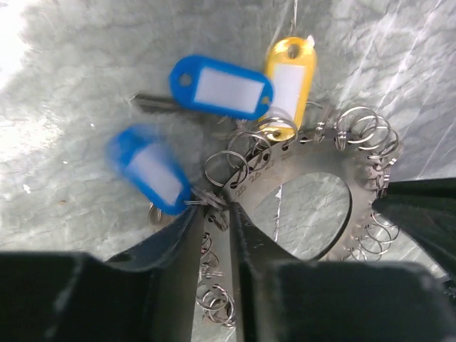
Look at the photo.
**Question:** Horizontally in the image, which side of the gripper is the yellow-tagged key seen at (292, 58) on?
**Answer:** right

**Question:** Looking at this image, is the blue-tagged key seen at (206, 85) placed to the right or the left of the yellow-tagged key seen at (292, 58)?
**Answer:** left

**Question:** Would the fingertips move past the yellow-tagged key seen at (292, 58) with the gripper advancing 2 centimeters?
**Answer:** no

